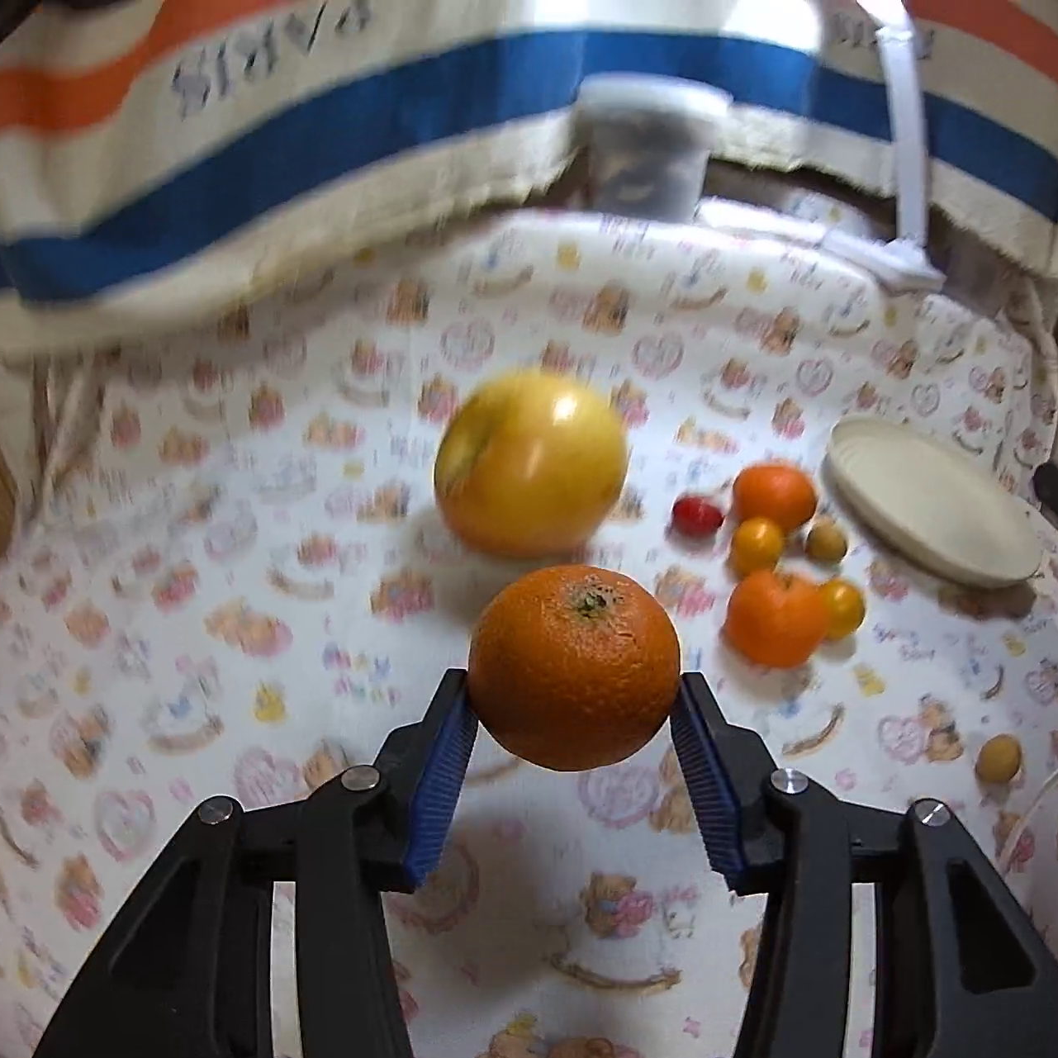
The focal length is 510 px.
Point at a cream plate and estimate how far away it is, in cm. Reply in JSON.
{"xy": [936, 505], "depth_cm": 31.4}
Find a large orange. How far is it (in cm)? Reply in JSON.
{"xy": [576, 666], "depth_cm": 9.4}
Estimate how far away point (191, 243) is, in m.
0.191
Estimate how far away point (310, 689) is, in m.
0.183
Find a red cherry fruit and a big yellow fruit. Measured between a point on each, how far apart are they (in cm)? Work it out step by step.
Red cherry fruit: at (696, 514), depth ≈ 25.8 cm
Big yellow fruit: at (531, 463), depth ≈ 19.4 cm
Gap across the image ≈ 8.2 cm
Depth gap = 25.8 - 19.4 = 6.4 cm
Distance = sqrt(gap across the image^2 + depth gap^2) = sqrt(8.2^2 + 6.4^2) = 10.4 cm
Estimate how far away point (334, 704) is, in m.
0.179
